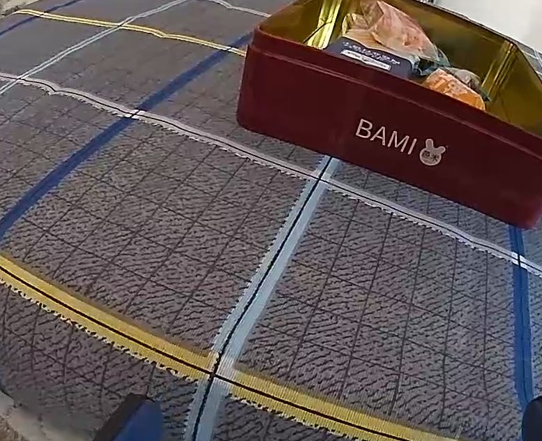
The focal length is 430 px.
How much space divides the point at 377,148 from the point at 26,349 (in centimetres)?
17.7

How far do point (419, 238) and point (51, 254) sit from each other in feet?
0.497

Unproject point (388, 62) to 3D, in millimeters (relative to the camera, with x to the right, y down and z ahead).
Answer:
(70, -101, 250)

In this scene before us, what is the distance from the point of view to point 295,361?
127 mm

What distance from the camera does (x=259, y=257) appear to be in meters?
0.159

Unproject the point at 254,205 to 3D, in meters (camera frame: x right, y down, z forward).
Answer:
(-0.007, -0.006, 0.180)

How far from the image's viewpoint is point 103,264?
144 millimetres

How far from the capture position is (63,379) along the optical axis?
131 mm

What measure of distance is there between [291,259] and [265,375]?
0.164 ft

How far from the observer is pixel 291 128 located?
0.213 meters

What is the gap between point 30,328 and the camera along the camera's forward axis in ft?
0.439

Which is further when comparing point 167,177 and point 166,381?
point 167,177

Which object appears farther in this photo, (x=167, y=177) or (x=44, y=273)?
(x=167, y=177)

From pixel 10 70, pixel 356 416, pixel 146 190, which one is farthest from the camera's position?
pixel 10 70

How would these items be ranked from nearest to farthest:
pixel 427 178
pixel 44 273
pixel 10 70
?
pixel 44 273 → pixel 427 178 → pixel 10 70

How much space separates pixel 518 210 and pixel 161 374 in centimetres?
18.5

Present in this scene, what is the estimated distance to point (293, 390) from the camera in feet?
0.395

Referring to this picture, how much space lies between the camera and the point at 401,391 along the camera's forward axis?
122 millimetres

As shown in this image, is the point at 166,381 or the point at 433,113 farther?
the point at 433,113

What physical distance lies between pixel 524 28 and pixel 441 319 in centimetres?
83.2

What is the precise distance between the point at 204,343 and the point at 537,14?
89.7cm

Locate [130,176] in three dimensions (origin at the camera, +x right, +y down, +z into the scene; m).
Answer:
(-0.062, -0.020, 0.182)

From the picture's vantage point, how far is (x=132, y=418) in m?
0.088
